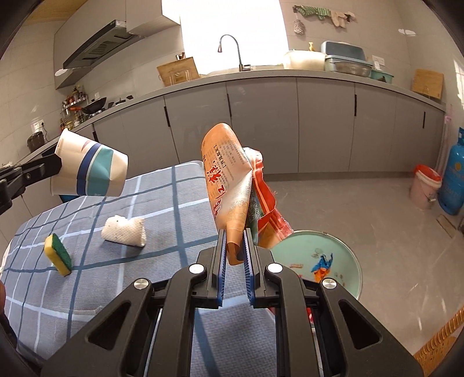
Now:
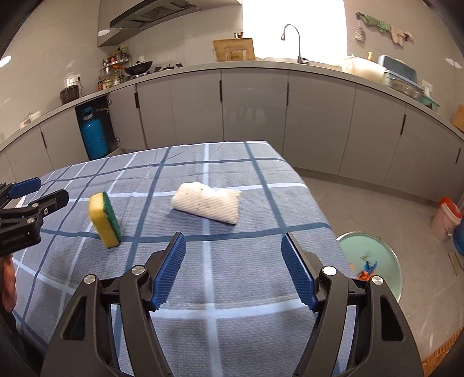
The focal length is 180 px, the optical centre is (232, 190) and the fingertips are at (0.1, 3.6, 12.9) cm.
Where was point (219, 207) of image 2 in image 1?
[128, 234]
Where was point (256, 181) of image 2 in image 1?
[170, 204]
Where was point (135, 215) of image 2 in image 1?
[81, 248]
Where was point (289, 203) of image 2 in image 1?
[193, 220]
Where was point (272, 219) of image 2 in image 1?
[173, 238]
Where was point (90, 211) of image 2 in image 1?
[45, 250]
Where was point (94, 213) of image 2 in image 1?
[47, 250]
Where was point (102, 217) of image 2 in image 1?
[53, 253]
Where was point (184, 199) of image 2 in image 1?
[108, 231]
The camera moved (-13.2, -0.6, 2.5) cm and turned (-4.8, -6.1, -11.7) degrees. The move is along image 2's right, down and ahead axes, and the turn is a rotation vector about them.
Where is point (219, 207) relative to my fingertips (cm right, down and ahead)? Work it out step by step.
Same point in image 1: (128, 234)
Lens distortion: too large to triangulate
Depth by eye: about 24.6 cm
Right of the camera = (x - centre x) * depth / focal length = (219 - 232) * 24.6 / 180 = -1.8 cm
Down from the camera = (y - centre y) * depth / focal length = (207 - 190) * 24.6 / 180 = 2.3 cm
Offset = (right, down, depth) - fingertips = (-1.8, 2.3, 24.6) - (0.1, 3.6, 12.9) = (-1.9, -1.3, 11.7) cm
If I closed now, would that point be between the fingertips? no
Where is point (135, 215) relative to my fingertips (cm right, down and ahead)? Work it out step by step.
Same point in image 1: (81, 248)
Lens distortion: too large to triangulate
Depth by eye: about 26.5 cm
Right of the camera: about -16.1 cm
Down from the camera: about 4.0 cm
Offset = (right, down, depth) - fingertips = (-16.1, 4.0, 26.5) - (0.1, 3.6, 12.9) = (-16.2, 0.4, 13.6) cm
If I closed now, would that point be between the fingertips? no
